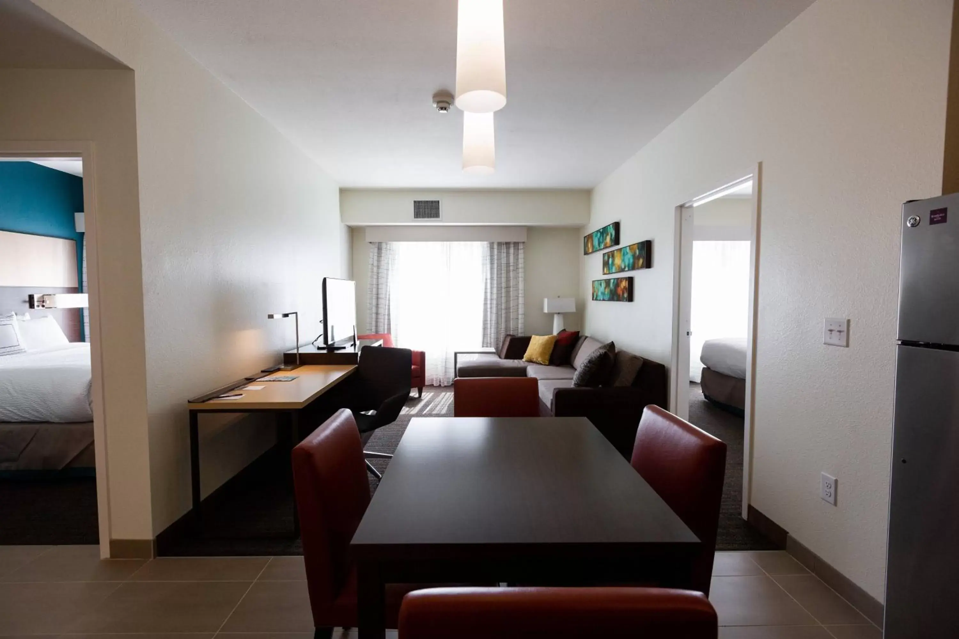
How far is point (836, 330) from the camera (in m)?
1.97
